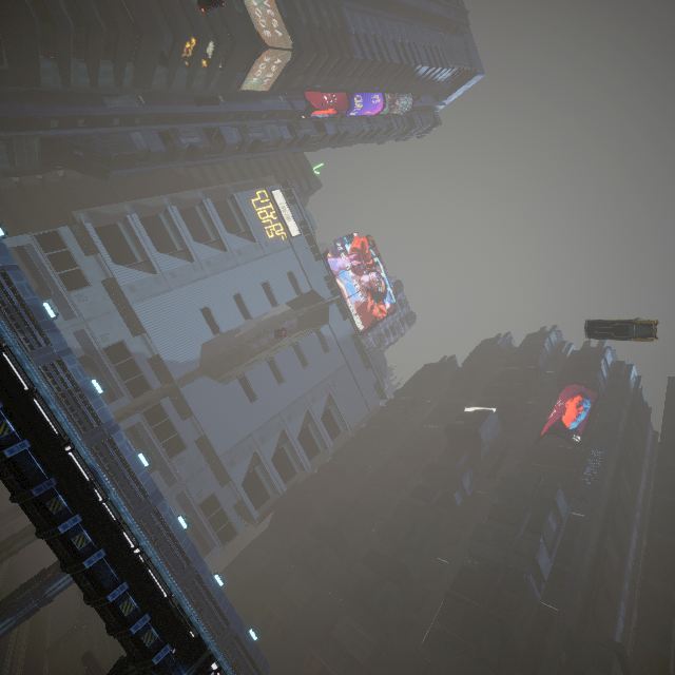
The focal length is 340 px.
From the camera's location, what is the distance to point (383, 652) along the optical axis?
35406 mm

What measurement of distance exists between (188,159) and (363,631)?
227 ft

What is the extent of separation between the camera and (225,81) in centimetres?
4966

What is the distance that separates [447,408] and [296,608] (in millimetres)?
46180

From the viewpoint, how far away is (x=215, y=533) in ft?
164

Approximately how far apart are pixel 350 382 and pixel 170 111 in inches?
2104

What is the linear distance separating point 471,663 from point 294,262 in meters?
59.8

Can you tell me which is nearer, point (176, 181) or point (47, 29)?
point (47, 29)

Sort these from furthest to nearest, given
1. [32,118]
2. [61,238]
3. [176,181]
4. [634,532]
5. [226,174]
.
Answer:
[226,174]
[176,181]
[634,532]
[61,238]
[32,118]

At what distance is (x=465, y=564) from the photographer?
4053cm

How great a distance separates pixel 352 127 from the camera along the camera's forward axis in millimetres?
73938

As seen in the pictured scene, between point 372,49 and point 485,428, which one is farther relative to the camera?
point 372,49

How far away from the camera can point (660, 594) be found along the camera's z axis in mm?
32625

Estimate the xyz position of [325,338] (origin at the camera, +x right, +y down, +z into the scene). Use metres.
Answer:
(-2.43, 0.11, 67.50)

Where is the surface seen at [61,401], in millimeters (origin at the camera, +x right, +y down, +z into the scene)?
(-17480, 4044, 21391)

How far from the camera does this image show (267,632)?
140 feet

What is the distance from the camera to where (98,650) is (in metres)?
32.1

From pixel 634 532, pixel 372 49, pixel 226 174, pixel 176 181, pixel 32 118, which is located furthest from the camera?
pixel 226 174

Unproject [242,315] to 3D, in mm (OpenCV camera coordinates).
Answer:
(-16191, -3668, 57250)

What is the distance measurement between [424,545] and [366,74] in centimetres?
8069

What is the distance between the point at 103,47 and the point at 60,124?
10.2m

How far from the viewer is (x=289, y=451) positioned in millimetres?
59844
